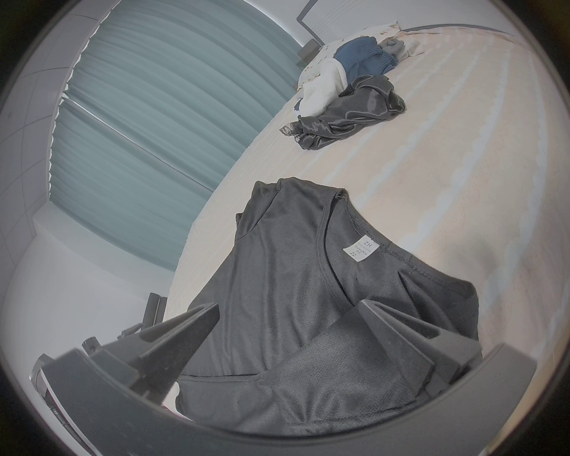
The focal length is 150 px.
Q: Who's farther from the camera here, the surface at (216, 168) or the surface at (349, 218)? Tell me briefly.
A: The surface at (216, 168) is the farther one.
Q: how far is the surface at (337, 150) from the surface at (349, 218) in real life
Use m. Tell me briefly.
A: Close to 0.154 m.
Q: Work out how far the surface at (387, 230) is from the camera's viewpoint. Use m. Tell me briefly.
A: I'd say 0.134 m.
Q: Please report the distance between the lens and the surface at (195, 179). Use m. Tell me briefly.
A: 1.453 m from the camera.
